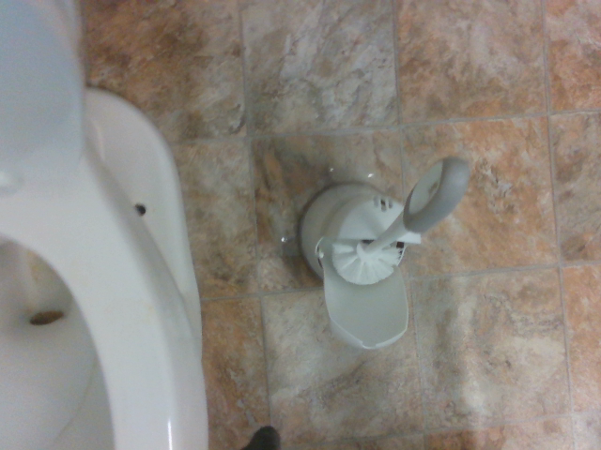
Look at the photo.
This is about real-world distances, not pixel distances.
how far the spot at pixel 6,401 from the spot at pixel 6,292
Round it. Tell me briefly.
=> Close to 12 centimetres.
how far the spot at pixel 95,25 from the spot at pixel 492,376
Round it. Tell me briefly.
=> Close to 66 centimetres.
how far the spot at pixel 205,130 from the spot at pixel 367,156
Round it. Tell me briefly.
=> Close to 20 centimetres.
Who's closer to the camera, the spot at pixel 6,292 or the spot at pixel 95,25? Tell me briefly.
=> The spot at pixel 6,292, I think.
How far off is the spot at pixel 205,130 from whoever took this picture? Round it. Tell me briefly.
=> Roughly 70 centimetres from the viewpoint.
